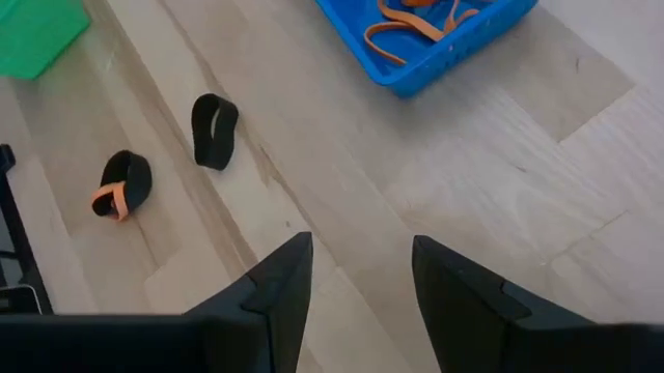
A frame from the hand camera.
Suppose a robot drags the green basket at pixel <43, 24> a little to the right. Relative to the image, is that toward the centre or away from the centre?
toward the centre
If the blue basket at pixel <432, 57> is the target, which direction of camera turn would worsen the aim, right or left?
left
